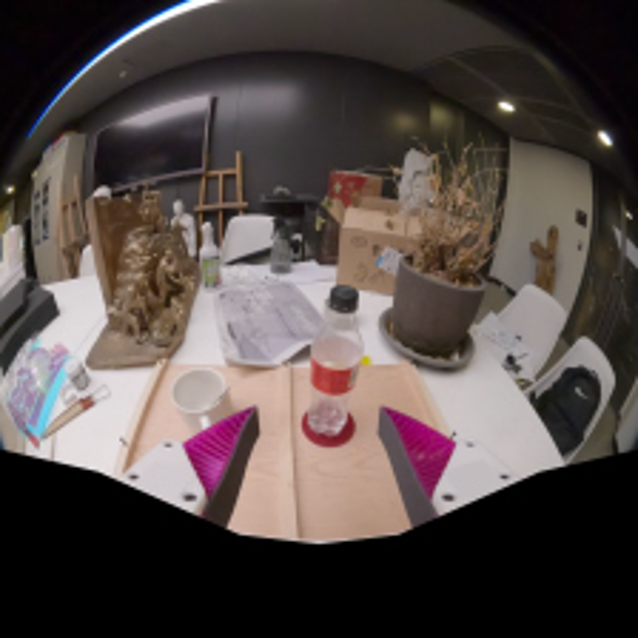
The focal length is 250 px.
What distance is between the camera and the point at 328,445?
0.356m

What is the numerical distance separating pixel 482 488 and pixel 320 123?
8.508 ft

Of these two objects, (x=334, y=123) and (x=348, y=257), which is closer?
(x=348, y=257)

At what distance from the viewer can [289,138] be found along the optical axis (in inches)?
73.00

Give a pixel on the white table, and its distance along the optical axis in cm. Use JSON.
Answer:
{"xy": [508, 422], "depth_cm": 37.8}

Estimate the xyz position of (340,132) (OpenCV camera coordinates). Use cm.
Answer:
(19.0, -178.5, 189.8)

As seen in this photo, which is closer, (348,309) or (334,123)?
(348,309)

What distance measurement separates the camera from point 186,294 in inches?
25.85

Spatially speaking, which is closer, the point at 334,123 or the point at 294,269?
the point at 294,269

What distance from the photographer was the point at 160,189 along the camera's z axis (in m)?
1.800

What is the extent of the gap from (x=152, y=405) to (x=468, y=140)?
380.1cm

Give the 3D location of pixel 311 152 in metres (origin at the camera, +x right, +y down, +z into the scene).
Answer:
(-0.082, -1.558, 1.971)

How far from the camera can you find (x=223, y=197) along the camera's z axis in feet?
6.645

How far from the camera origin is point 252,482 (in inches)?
11.35

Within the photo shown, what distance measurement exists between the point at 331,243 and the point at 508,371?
1022mm

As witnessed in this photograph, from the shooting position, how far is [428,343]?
20.86 inches

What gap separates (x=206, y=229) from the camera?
2.227ft

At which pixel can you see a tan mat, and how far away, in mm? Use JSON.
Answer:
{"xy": [286, 491], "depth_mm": 272}

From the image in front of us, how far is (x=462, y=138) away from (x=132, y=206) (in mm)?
3439

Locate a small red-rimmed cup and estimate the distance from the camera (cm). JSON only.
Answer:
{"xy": [328, 440], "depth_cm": 36.5}
